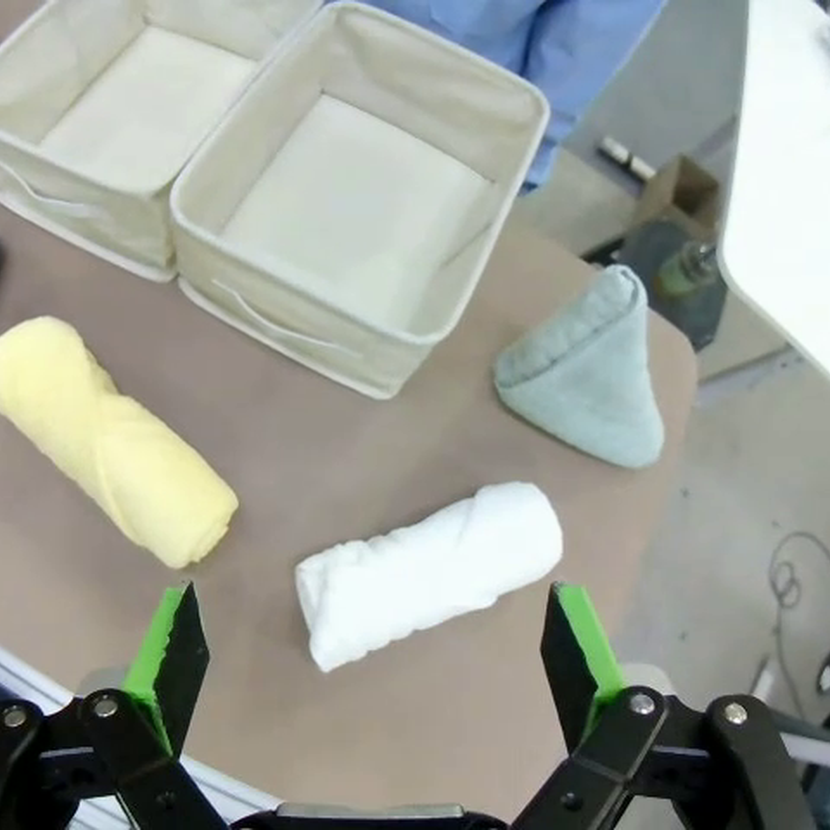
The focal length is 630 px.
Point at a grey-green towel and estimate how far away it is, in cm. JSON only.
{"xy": [576, 379], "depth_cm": 47.3}
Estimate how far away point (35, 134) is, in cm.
49.9
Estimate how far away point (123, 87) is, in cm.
54.5
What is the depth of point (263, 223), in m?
0.553
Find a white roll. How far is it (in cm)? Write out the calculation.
Position in the image: (381, 588)
Edge pixels: (410, 526), (447, 618)
Span in the image = √((447 - 410)² + (618 - 526)²) = 99 px
Actual span ≈ 7.6 cm
Distance from the camera = focal length · actual span / span in the image = 630 · 7.6 / 99 = 48.4 cm
